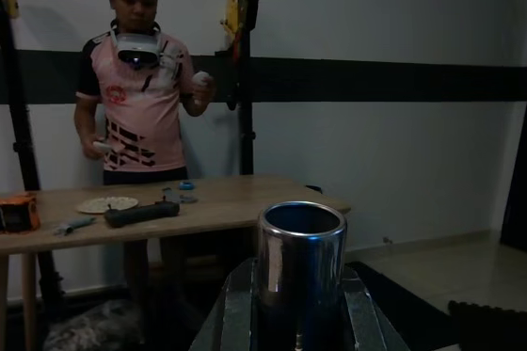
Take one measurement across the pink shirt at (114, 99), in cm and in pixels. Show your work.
Real span ≈ 34.1 cm
Endpoints: (77, 96), (178, 105)
Apparent span = √((178 − 77)² + (105 − 96)²) = 101 px
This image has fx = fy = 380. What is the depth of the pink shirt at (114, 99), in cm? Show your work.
Depth = focal length × real span / apparent span = 380 × 34.1 / 101 = 128.3 cm
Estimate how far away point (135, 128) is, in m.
1.24
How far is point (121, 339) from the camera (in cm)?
131.9
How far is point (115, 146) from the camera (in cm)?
127.3
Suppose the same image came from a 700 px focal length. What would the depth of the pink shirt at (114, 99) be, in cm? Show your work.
Depth = focal length × real span / apparent span = 700 × 34.1 / 101 = 236.3 cm
